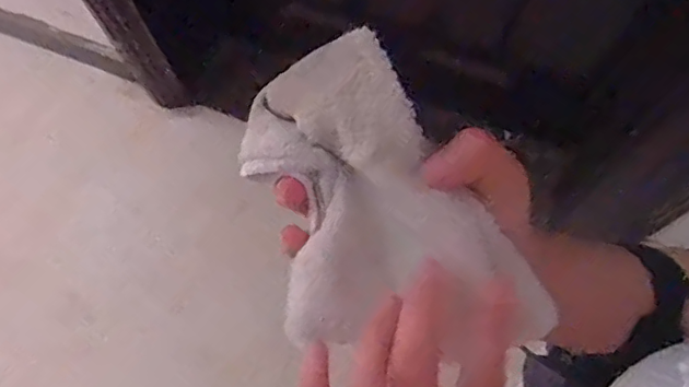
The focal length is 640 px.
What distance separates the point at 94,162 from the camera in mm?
1695

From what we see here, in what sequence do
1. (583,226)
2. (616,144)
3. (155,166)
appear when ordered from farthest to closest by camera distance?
(155,166) → (583,226) → (616,144)

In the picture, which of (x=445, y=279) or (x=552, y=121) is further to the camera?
(x=552, y=121)

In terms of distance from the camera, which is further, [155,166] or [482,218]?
[155,166]

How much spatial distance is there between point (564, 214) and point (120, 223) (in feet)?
3.611

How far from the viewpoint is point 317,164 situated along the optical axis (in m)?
0.278

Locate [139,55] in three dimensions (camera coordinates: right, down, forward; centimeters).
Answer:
(-44.8, -30.3, 140.5)

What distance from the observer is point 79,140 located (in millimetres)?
1705

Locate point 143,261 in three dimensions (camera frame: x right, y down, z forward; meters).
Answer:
(-0.504, 0.172, 1.615)

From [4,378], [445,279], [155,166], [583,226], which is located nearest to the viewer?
[445,279]

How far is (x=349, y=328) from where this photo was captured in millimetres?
274

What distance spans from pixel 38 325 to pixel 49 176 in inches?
15.22

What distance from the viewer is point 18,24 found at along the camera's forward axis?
164.6 cm

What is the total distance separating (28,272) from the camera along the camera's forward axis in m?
1.602

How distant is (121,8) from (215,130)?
47.7 cm

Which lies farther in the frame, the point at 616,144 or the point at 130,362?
the point at 130,362

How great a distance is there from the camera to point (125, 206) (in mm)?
1663

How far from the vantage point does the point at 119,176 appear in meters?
1.679

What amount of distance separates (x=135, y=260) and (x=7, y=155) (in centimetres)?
46.0

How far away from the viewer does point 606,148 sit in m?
0.958

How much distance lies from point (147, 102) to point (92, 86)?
0.559 feet

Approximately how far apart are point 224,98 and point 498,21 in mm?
716

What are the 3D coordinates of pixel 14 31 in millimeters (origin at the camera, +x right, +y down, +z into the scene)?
(-869, -428, 1694)
